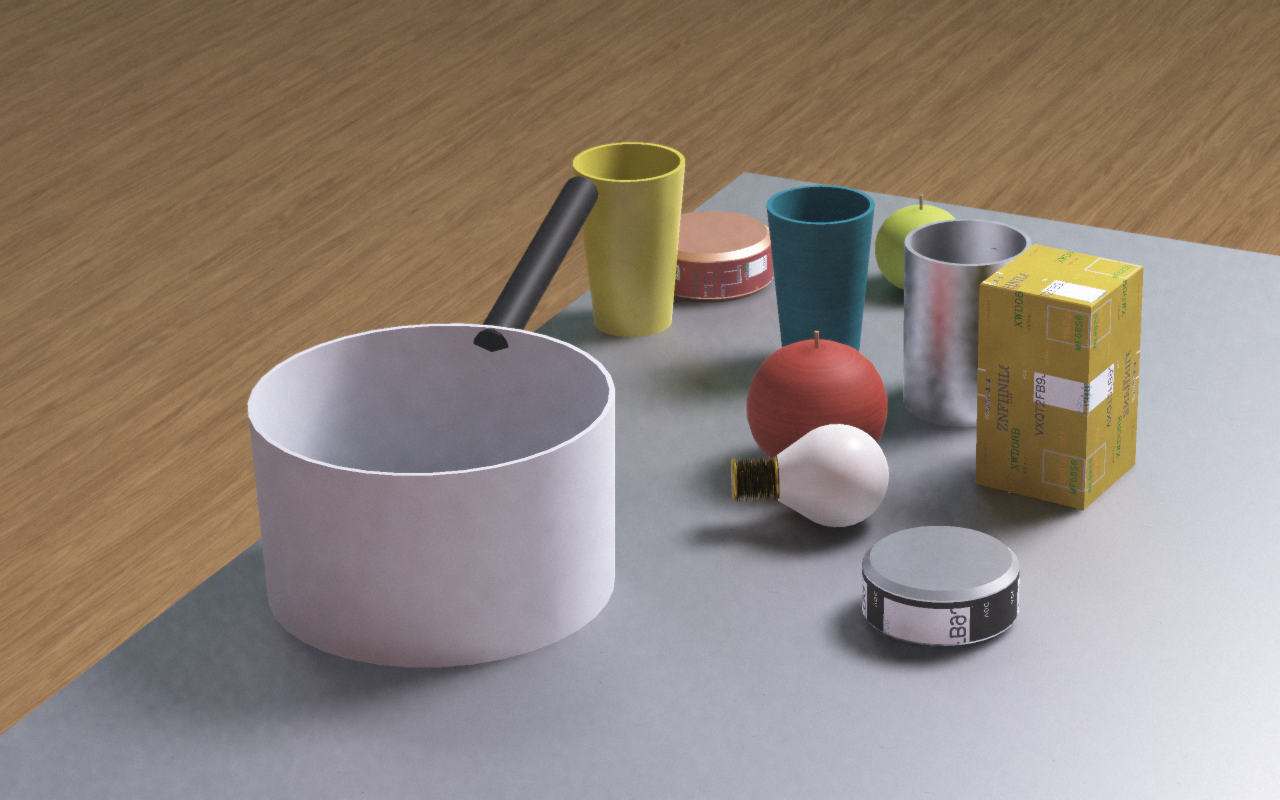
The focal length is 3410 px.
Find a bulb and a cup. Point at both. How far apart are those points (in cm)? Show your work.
Bulb: at (820, 476), depth ≈ 192.7 cm
Cup: at (632, 235), depth ≈ 218.0 cm
Gap across the image ≈ 18.3 cm
Depth gap = 218.0 − 192.7 = 25.3 cm
Total distance = √(gap across the image² + depth gap²) = √(18.3² + 25.3²) = 31.2 cm
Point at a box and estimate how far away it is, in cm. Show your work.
Position in the image: (1058, 375)
Edge pixels: (1052, 502), (1062, 250)
Span in pixels = √((1062 − 1052)² + (502 − 250)²) = 252 px
Actual span ≈ 14.6 cm
Distance = focal length × actual span / span in pixels = 3410 × 14.6 / 252 = 197.6 cm
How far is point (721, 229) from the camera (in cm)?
229.1
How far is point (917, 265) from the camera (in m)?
2.054
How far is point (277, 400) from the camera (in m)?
1.902
